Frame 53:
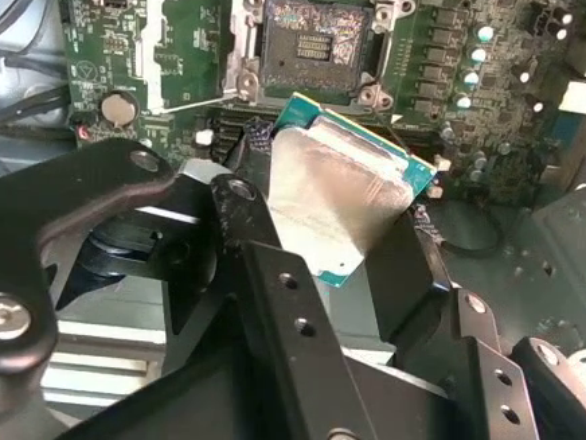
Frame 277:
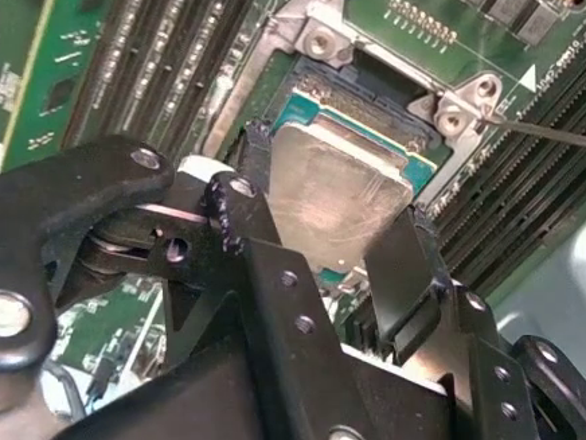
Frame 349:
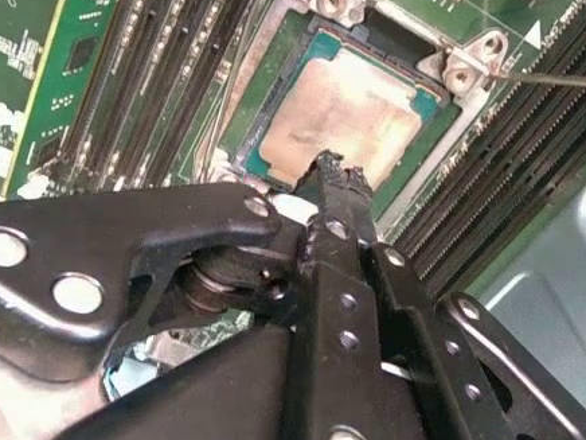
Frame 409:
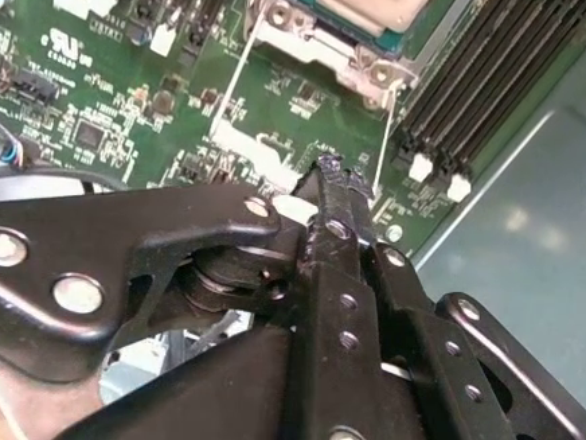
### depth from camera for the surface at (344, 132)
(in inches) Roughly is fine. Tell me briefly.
9 in or so.

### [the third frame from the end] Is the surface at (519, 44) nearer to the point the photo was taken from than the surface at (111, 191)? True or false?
False

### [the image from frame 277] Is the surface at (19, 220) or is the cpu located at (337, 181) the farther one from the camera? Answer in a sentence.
The farther one is the cpu located at (337, 181).

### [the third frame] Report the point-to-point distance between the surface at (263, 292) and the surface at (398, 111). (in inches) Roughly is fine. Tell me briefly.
3 in or so.

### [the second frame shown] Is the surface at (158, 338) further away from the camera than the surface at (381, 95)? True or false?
True

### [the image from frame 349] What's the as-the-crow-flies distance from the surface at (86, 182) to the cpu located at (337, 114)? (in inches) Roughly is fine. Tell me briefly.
3 in

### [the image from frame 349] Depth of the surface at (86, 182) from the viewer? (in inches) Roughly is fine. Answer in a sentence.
I'd say 7 in.

